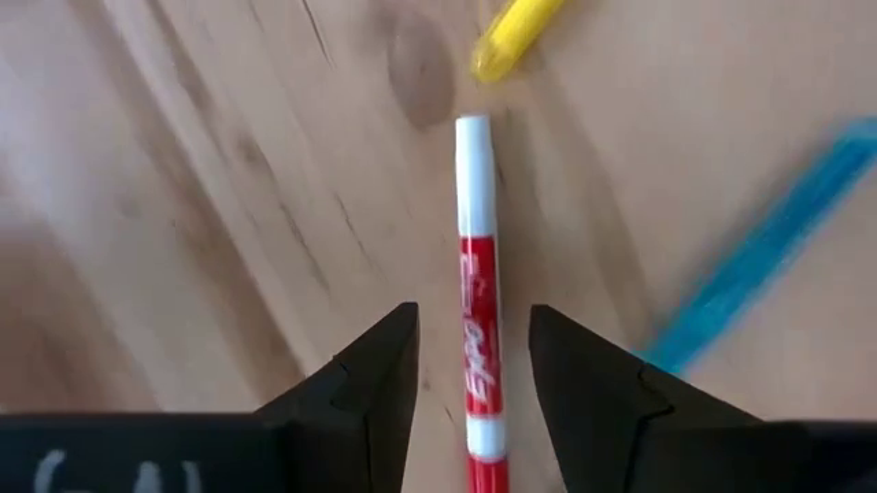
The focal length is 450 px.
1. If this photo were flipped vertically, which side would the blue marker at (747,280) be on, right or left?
right
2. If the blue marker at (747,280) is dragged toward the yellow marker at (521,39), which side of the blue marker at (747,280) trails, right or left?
right
